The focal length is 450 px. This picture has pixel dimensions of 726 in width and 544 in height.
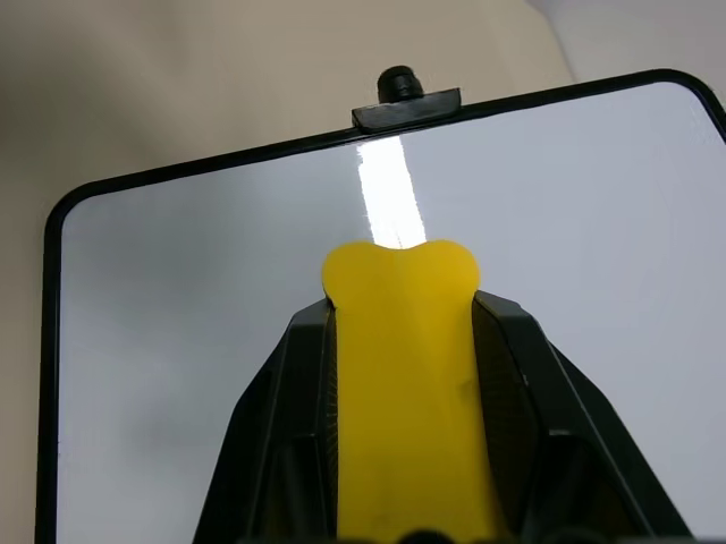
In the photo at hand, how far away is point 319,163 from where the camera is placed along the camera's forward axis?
0.370 ft

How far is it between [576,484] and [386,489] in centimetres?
3.2

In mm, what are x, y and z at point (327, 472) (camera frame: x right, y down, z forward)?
(-4, 30, 66)

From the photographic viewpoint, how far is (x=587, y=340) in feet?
0.334

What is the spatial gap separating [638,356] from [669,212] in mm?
38

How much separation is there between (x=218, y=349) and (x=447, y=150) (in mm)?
74

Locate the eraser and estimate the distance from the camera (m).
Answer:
(404, 385), 0.084 m

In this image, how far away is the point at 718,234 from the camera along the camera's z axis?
10.7cm

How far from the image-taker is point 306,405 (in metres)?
0.064

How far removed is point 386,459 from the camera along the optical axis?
0.080 m

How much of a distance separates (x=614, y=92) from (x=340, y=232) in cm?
8.0

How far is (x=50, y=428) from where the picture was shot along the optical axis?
0.305 ft

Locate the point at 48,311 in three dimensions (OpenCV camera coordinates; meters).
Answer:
(-0.069, 0.009, 0.098)

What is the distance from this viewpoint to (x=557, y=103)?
116mm

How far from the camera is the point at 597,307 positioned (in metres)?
0.104
